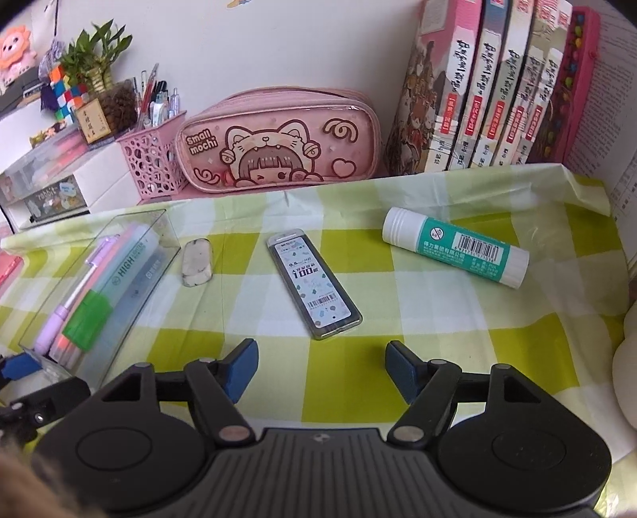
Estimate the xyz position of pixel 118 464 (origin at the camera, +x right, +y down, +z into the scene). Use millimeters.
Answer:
(-37, 35, 37)

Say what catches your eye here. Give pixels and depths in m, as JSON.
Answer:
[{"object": "flat lead refill case", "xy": [315, 283], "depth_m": 0.205}, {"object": "grey eraser", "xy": [196, 263], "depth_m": 0.228}, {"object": "pink pencil case", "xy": [279, 144], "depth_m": 0.282}, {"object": "glue stick", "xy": [458, 247], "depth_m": 0.194}]

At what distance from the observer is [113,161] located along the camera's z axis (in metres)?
0.29

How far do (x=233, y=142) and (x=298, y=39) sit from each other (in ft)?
0.51

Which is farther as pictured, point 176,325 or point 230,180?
point 230,180

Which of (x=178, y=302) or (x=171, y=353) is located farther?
(x=178, y=302)

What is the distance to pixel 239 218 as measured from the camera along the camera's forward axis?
282mm

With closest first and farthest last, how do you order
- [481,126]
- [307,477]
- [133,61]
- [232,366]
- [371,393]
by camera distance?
[307,477]
[232,366]
[371,393]
[481,126]
[133,61]

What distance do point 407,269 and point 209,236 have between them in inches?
7.23

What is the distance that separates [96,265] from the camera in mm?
208

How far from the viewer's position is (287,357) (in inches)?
6.74

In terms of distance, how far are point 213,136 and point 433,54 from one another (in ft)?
0.76

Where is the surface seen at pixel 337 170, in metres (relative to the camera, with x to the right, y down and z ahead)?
(0.017, -0.113, 0.302)

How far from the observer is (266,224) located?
0.27 metres

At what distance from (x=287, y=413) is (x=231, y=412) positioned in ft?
0.30

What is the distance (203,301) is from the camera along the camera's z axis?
0.21 metres

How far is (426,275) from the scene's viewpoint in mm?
208

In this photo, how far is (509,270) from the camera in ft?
0.58
